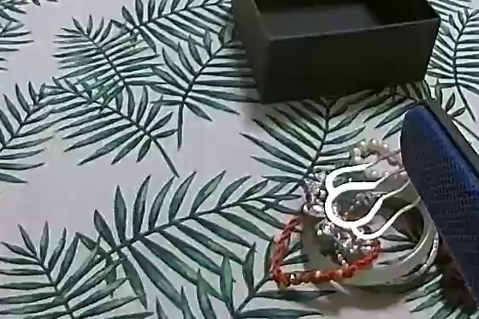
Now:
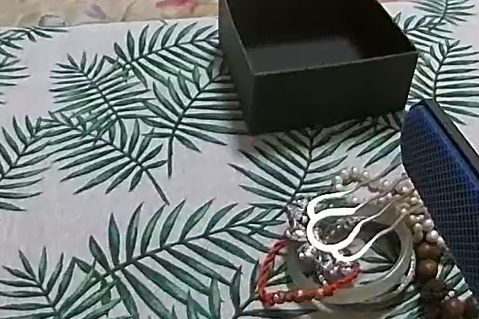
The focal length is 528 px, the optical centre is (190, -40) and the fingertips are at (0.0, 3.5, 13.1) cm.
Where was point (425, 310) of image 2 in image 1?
[447, 292]
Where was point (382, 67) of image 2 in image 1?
[401, 34]
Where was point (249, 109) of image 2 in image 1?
[262, 76]
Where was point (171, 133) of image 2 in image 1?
[181, 101]
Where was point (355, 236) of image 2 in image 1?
[375, 212]
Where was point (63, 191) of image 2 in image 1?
[67, 162]
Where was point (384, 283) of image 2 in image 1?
[405, 264]
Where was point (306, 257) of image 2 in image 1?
[324, 235]
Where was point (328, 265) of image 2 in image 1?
[348, 243]
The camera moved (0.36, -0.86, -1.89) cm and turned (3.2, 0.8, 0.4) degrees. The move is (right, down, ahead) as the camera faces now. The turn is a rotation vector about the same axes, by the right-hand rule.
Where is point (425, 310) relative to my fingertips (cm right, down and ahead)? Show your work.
Match in image 1: (447, 292)
Lens distortion: too large to triangulate
Depth ≈ 21.9 cm
Right of the camera ≈ 12.8 cm
Down from the camera ≈ 19.0 cm
From the fingertips = (right, down, depth) - fingertips = (12.8, 19.0, 21.9) - (0.0, 3.5, 13.1) = (12.8, 15.5, 8.8) cm
Between the fingers? no
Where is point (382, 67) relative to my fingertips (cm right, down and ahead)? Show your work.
Match in image 1: (401, 34)
Lens distortion: too large to triangulate
Depth ≈ 35.1 cm
Right of the camera ≈ 13.6 cm
Down from the camera ≈ 7.5 cm
From the fingertips = (right, down, depth) - fingertips = (13.6, 7.5, 35.1) - (0.0, 3.5, 13.1) = (13.6, 4.0, 22.0) cm
Between the fingers? no
